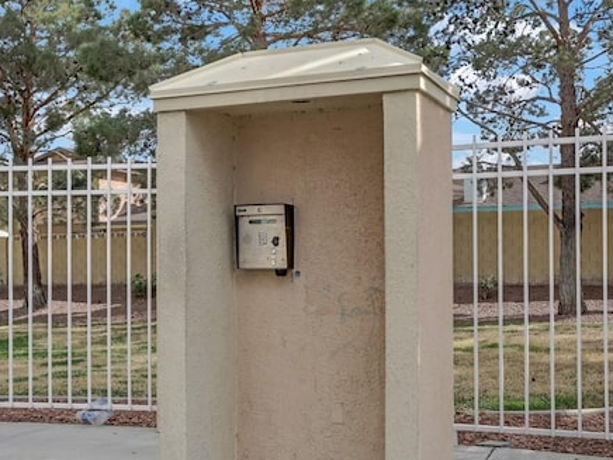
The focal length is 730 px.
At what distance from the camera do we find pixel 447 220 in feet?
13.9

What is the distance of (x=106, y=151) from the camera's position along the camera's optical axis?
51.2 ft

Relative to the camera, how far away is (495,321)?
14768 mm

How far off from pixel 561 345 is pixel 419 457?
332 inches

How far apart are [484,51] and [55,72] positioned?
9.60 metres

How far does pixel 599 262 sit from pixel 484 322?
6.65 meters

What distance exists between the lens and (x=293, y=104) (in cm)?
426

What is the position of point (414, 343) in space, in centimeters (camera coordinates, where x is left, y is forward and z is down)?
(-54, 367, 57)

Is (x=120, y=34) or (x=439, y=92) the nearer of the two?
(x=439, y=92)

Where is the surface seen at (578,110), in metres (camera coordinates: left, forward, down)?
(-5.15, 13.84, -2.26)

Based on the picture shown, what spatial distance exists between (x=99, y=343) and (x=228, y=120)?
10217 mm

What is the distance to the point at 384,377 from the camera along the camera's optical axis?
4.15 m

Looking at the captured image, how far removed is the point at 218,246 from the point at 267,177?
525mm

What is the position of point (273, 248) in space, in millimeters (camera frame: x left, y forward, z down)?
(197, 4403, 110)

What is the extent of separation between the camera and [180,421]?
4184mm

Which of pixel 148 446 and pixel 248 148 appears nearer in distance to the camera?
pixel 248 148

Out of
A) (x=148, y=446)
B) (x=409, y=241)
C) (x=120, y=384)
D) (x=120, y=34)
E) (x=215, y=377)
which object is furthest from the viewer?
(x=120, y=34)

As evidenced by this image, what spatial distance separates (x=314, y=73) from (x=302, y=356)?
167cm

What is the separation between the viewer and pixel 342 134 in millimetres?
4361

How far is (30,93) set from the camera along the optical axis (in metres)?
18.0

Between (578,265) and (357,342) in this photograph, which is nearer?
(357,342)

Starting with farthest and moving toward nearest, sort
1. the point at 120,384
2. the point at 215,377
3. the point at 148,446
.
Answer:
the point at 120,384, the point at 148,446, the point at 215,377

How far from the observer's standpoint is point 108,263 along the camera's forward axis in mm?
6690
